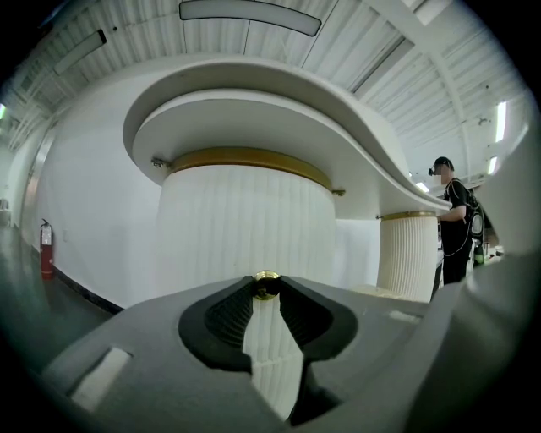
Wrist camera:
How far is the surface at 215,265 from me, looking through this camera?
~0.116 m.
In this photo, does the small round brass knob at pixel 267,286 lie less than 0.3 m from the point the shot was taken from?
Yes.
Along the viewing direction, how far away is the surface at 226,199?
~0.125 m.
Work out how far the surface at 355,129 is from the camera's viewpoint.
~0.107 m.
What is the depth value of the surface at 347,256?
~0.747 m.
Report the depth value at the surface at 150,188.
~0.532 m.
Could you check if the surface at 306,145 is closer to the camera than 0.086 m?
No.
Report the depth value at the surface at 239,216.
~0.124 m.
